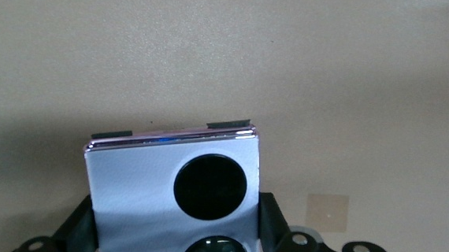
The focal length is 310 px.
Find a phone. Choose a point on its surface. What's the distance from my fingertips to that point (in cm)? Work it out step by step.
Where the fingertips would meet: pixel (181, 203), depth ≈ 16.4 cm
Phone: pixel (176, 192), depth ≈ 12.9 cm
Ahead = object depth - fingertip depth = 12.9 - 16.4 = -3.5 cm
Right of the fingertips ≈ 0.0 cm
Down from the fingertips ≈ -1.8 cm
Straight-line distance = √(ahead² + right² + down²) = √((-3.5)² + 0.0² + (-1.8)²) = 3.9 cm
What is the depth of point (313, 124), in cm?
19.0
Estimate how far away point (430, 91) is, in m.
0.209
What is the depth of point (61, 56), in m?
0.160
